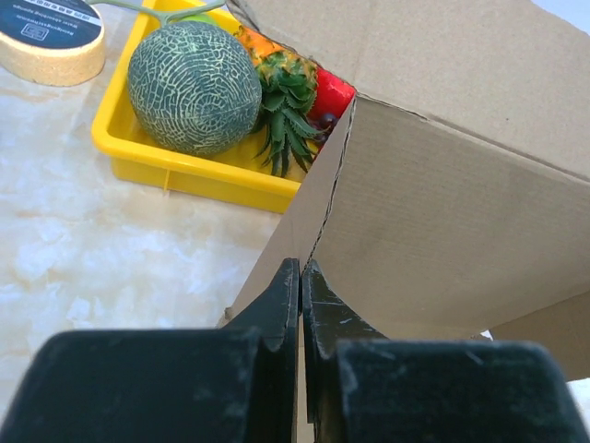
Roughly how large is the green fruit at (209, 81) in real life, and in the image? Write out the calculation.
Physical span ≈ 11.1 cm
Opposite edges: (135, 114), (252, 63)
Apparent span = √((252 - 135)² + (114 - 63)²) = 128 px
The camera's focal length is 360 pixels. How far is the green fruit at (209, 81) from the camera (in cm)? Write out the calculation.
Depth = focal length × physical span / apparent span = 360 × 11.1 / 128 = 31.2 cm
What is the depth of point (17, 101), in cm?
33.4
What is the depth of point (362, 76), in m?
0.13
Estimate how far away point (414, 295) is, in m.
0.24
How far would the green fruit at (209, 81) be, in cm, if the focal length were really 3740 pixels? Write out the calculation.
Depth = focal length × physical span / apparent span = 3740 × 11.1 / 128 = 324.3 cm
